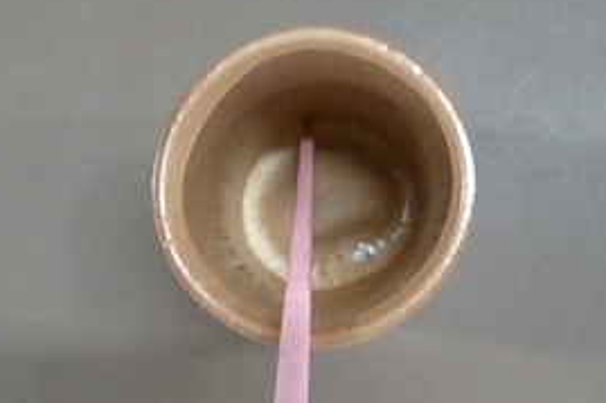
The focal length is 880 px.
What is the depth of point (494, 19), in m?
0.340
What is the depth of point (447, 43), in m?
0.341
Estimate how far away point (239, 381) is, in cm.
34.6
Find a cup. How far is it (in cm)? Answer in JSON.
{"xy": [390, 210], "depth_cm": 33.5}
